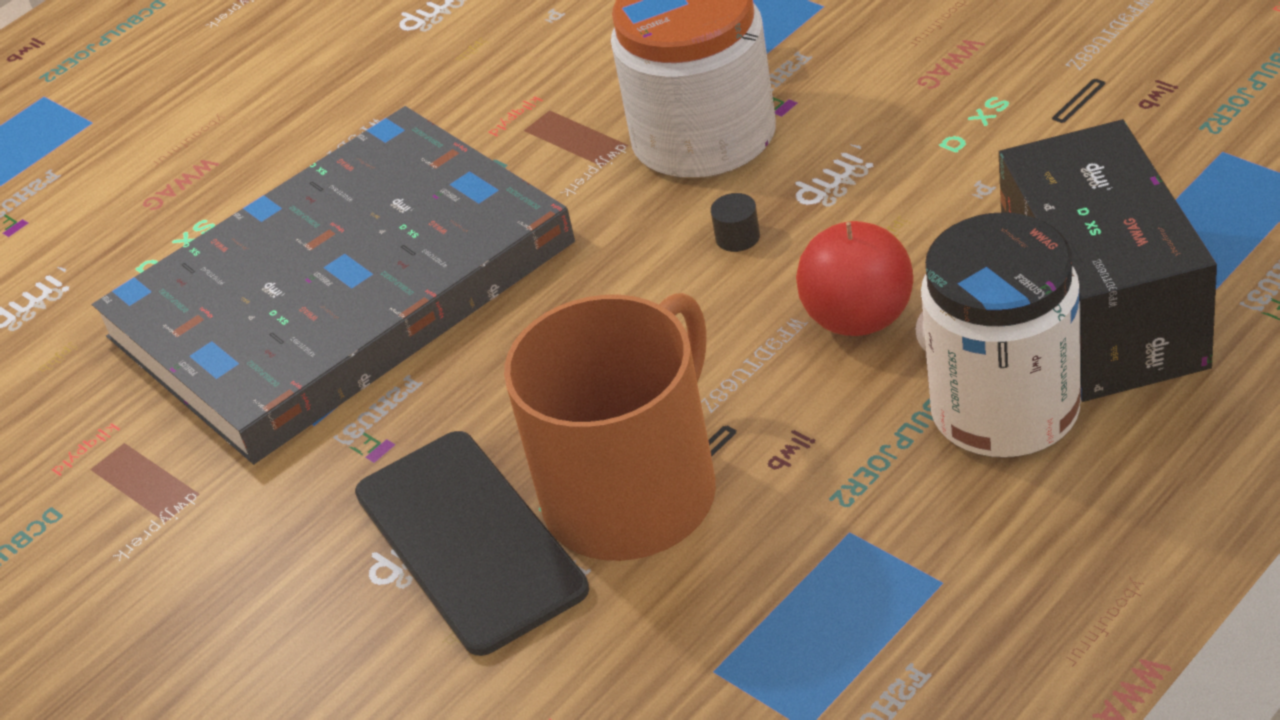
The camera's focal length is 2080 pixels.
Q: What's the distance from my viewpoint to the book at (x=332, y=280) in metres? Number only.
A: 1.188
Q: How much distance separates the camera from point (x=604, y=15) in metres? Number only.
A: 1.383
Q: For this image, determine the depth of point (x=637, y=581). (in metres) Number only.
A: 1.027
